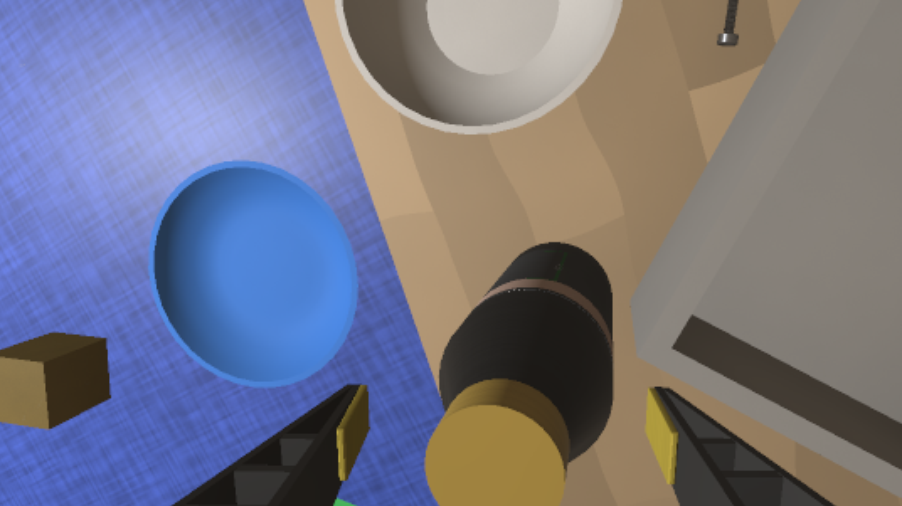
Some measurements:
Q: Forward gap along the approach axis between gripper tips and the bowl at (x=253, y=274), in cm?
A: Around 13.0 cm
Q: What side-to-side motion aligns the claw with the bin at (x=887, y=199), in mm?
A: 147 mm to the right
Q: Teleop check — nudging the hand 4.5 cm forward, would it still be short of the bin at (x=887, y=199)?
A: Yes
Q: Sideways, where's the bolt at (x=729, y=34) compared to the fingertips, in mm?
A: 85 mm to the right
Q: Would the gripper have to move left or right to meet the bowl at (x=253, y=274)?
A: Left
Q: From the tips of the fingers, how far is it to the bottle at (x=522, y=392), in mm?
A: Around 24 mm
